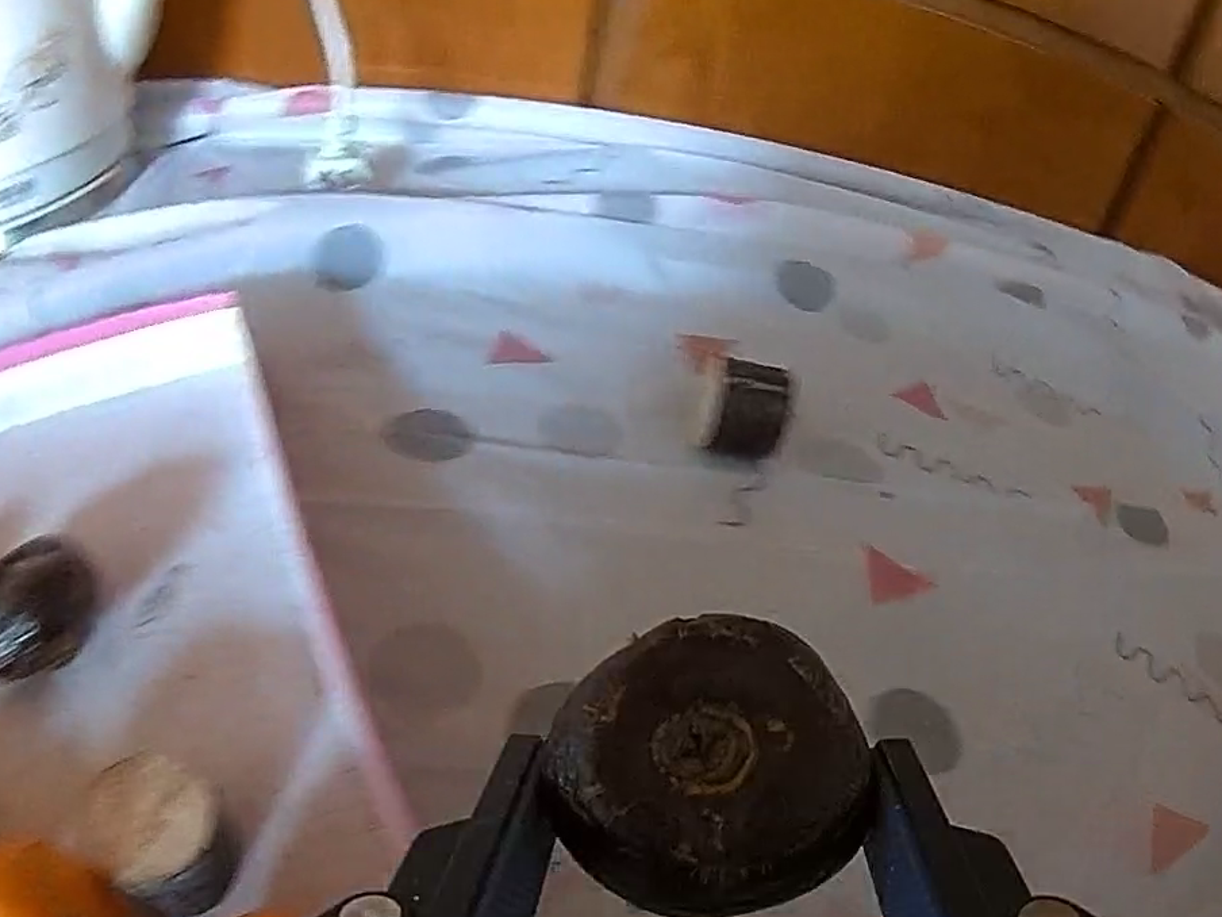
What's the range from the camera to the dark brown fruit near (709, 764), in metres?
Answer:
0.103 meters
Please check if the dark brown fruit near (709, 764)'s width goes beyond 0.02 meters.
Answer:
yes
